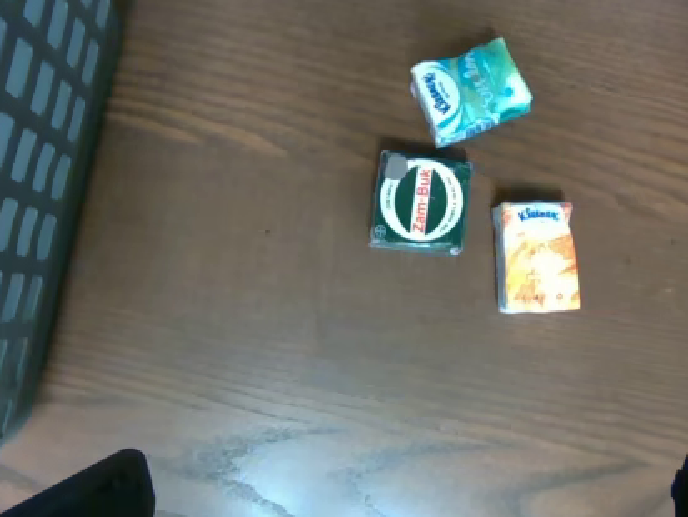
Q: What is the distance that the fingertips are from the teal wipes pack at (468,89) in centimetres?
A: 31.3 cm in a straight line.
